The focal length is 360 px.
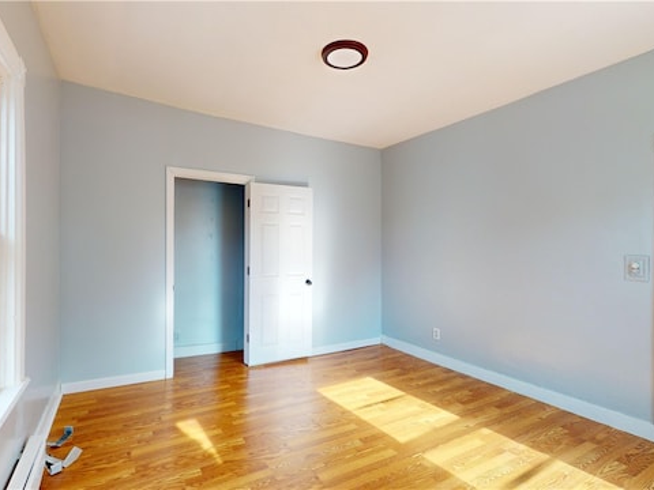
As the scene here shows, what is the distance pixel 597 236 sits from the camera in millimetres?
2783

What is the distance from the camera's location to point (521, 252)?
129 inches

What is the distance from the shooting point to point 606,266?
8.97 feet

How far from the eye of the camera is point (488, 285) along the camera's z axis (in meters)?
3.54

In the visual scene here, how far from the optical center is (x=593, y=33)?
7.58 ft

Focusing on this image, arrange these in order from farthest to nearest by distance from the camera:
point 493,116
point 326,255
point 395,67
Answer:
point 326,255 > point 493,116 > point 395,67

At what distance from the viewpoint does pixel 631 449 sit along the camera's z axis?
7.80ft

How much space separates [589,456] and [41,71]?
414cm

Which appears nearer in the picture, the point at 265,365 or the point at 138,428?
the point at 138,428

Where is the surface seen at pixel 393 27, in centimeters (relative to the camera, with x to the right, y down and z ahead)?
(40, -133, 222)

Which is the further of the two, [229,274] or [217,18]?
[229,274]

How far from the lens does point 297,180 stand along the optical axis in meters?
4.21

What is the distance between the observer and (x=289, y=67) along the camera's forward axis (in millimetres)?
2681

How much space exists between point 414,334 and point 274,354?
66.0 inches

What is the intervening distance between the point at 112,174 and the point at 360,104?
236cm

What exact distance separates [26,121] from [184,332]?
9.55ft

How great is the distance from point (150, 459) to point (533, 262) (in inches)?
128

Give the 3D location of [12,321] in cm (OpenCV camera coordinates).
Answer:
(-139, 34, 153)

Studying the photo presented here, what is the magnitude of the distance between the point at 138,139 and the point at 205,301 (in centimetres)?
198

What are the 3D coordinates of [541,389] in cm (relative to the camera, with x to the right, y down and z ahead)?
(179, 122, 309)

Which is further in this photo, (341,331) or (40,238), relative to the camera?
(341,331)

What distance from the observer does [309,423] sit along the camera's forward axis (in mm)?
2600

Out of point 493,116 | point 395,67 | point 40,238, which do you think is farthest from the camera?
point 493,116
